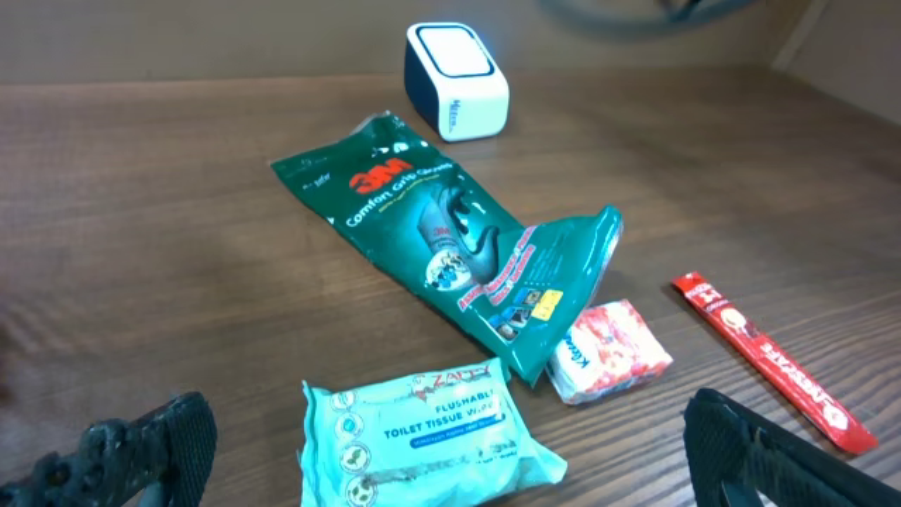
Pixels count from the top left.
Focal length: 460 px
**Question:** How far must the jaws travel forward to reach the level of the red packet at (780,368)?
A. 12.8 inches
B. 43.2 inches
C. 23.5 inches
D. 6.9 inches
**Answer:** D

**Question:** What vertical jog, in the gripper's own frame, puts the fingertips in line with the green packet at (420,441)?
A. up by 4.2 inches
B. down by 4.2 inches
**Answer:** B

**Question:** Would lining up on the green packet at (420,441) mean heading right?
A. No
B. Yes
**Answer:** A

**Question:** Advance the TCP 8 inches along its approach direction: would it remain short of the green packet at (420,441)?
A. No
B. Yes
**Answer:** A

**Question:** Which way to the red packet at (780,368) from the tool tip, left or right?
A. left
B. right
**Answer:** B

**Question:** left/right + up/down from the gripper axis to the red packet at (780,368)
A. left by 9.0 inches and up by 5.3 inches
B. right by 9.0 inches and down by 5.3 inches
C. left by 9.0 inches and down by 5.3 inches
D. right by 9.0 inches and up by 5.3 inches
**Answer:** B

